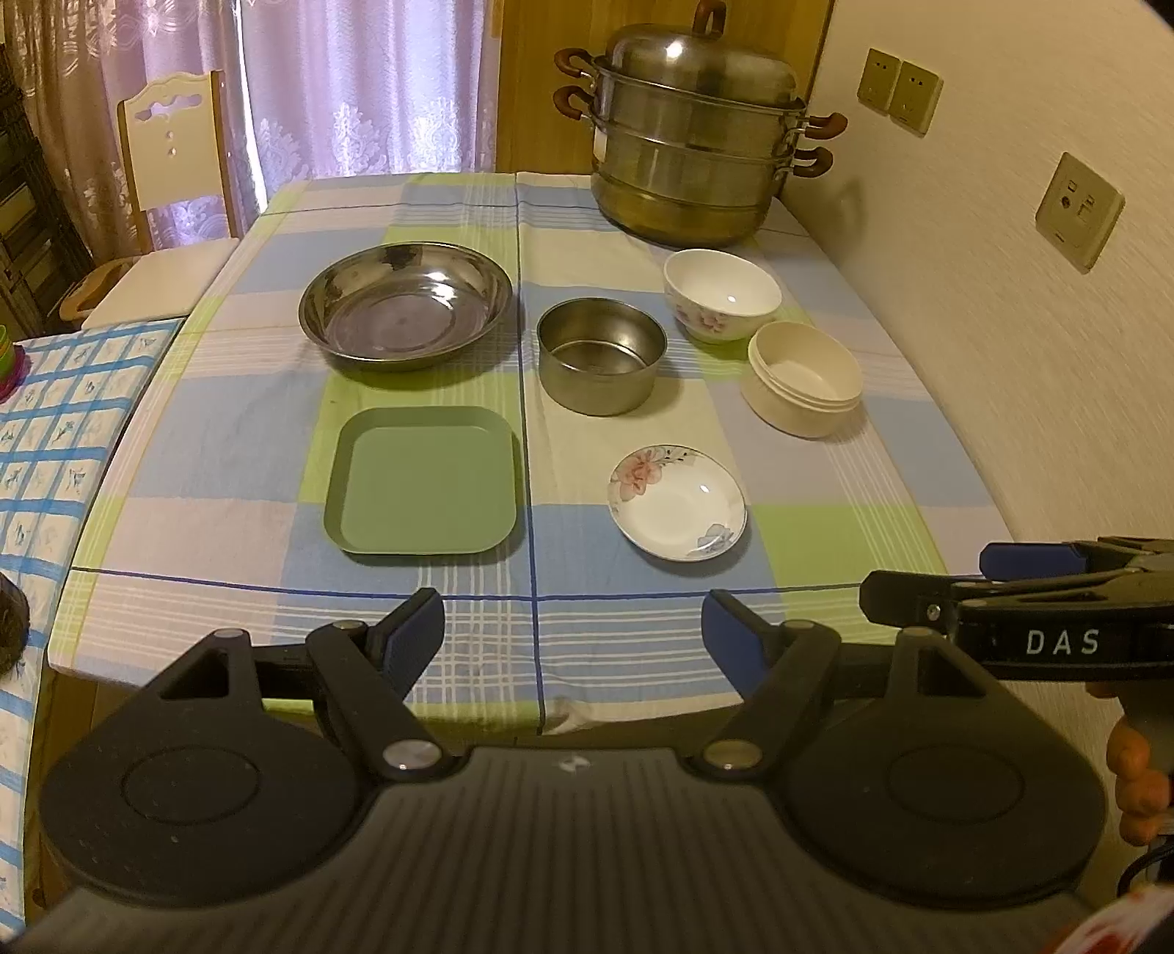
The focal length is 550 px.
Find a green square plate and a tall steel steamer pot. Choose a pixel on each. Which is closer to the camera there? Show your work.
Green square plate: pixel (424, 481), depth ~ 40.9 cm
Tall steel steamer pot: pixel (698, 140), depth ~ 55.2 cm
Compare the depths: 40.9 < 55.2
Closer to the camera: green square plate
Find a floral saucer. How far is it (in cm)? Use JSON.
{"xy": [677, 501], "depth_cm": 41.5}
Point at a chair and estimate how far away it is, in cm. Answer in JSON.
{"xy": [173, 162], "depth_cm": 106.8}
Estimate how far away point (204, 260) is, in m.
1.199
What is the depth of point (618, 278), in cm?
62.0
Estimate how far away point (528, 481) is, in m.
0.421
